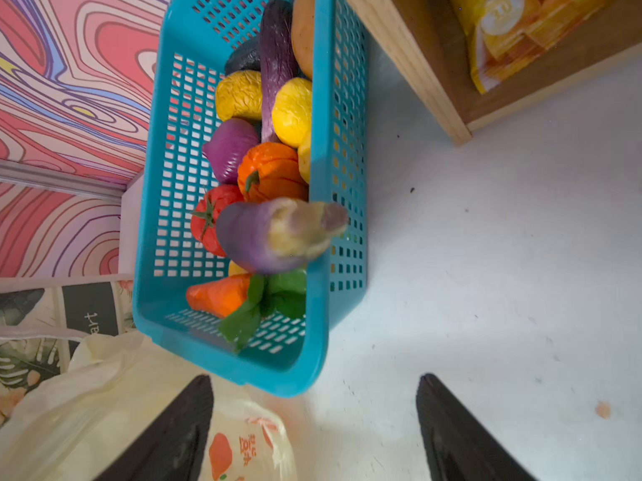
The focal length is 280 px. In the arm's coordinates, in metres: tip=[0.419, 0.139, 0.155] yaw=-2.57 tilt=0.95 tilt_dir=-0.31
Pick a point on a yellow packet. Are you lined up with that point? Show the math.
Yellow packet: pixel (528, 24)
Where the gripper would land if lowered vertically: (442, 338)
Offset right in the picture ≈ 0.074 m
Offset up in the picture ≈ 0.164 m
Picture right, in the arm's axes = (cos(yaw), sin(yaw)) = (cos(-2.57), sin(-2.57)) = (-0.841, -0.541)
Picture up, in the arm's axes = (-sin(yaw), cos(yaw)) = (0.541, -0.841)
Move = offset right × picture right + offset up × picture up = 0.074 × (-0.841, -0.541) + 0.164 × (0.541, -0.841) = (0.026, -0.178) m
New position = tip + move = (0.419, 0.139) + (0.026, -0.178) = (0.445, -0.039) m
Length of the move = √(0.026² + (-0.178)²) = 0.180 m
Lined up (within 0.02 m)? 0.180 ≥ 0.02, so no
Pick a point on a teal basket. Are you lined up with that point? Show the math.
Teal basket: pixel (163, 197)
Where the gripper would land if lowered vertically: (442, 338)
Offset right in the picture ≈ -0.263 m
Offset up in the picture ≈ 0.131 m
Picture right, in the arm's axes = (cos(yaw), sin(yaw)) = (cos(-2.57), sin(-2.57)) = (-0.841, -0.541)
Picture up, in the arm's axes = (-sin(yaw), cos(yaw)) = (0.541, -0.841)
Move = offset right × picture right + offset up × picture up = -0.263 × (-0.841, -0.541) + 0.131 × (0.541, -0.841) = (0.292, 0.032) m
New position = tip + move = (0.419, 0.139) + (0.292, 0.032) = (0.711, 0.171) m
Length of the move = √(0.292² + 0.032²) = 0.294 m
Lined up (within 0.02 m)? 0.294 ≥ 0.02, so no
